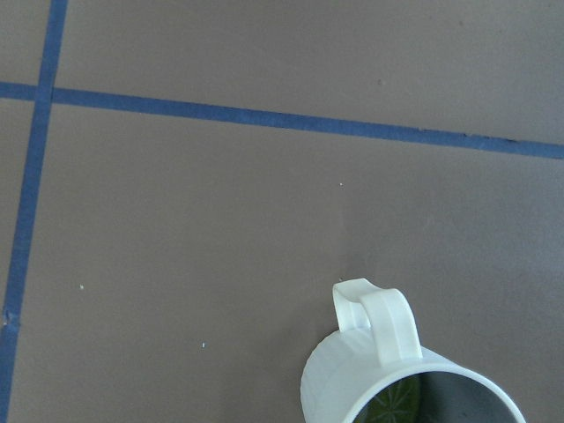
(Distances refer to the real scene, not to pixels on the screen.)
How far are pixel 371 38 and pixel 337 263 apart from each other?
149 mm

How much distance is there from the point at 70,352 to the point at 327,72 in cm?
23.1

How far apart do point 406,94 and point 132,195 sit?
0.185 meters

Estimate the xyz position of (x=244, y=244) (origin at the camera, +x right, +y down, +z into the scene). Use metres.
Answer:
(-0.023, 0.019, 0.252)

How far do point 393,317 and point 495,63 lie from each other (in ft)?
0.667

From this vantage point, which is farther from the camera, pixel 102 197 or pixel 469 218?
pixel 469 218

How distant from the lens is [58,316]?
0.238 meters

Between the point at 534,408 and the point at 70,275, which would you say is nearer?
the point at 70,275

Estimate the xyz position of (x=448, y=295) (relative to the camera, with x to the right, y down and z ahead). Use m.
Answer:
(0.106, 0.052, 0.262)

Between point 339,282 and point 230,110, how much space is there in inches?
5.01

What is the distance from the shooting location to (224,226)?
9.89 inches

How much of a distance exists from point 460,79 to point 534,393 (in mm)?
210

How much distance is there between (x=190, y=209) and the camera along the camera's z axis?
25.0 centimetres

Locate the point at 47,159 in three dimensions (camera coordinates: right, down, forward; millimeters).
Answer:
(-140, -33, 244)

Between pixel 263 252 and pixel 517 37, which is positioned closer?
pixel 263 252

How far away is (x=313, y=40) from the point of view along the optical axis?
10.45 inches

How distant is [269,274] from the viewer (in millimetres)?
252

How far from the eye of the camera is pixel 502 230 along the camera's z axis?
0.880 feet

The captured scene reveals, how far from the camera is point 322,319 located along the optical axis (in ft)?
0.830

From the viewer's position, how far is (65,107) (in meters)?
0.247

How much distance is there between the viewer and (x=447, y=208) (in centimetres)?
26.6
